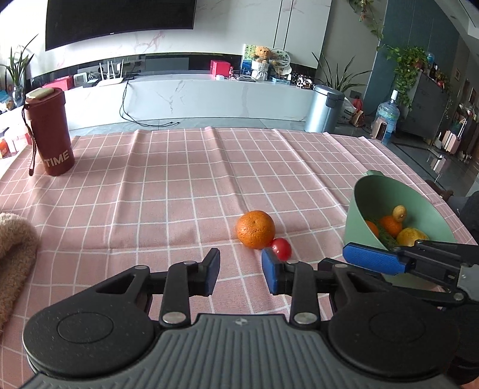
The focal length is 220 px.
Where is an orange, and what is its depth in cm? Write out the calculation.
Location: (255, 227)
Endpoints: (237, 235), (274, 224)
Apparent size = sqrt((274 - 237)**2 + (235 - 224)**2) = 39 px
Actual size ~ 4.4 cm
Distance from the camera = focal length * actual size / apparent size = 220 * 4.4 / 39 = 24.8 cm
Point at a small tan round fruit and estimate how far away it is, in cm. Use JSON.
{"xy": [400, 212], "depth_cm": 26.5}
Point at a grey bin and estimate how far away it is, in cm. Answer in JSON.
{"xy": [326, 104], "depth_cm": 143.9}
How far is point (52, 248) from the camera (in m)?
0.207
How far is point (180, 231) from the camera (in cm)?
27.3
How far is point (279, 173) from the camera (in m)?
0.407
